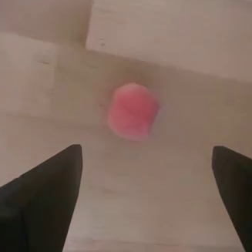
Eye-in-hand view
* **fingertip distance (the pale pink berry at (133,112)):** 5.1 centimeters
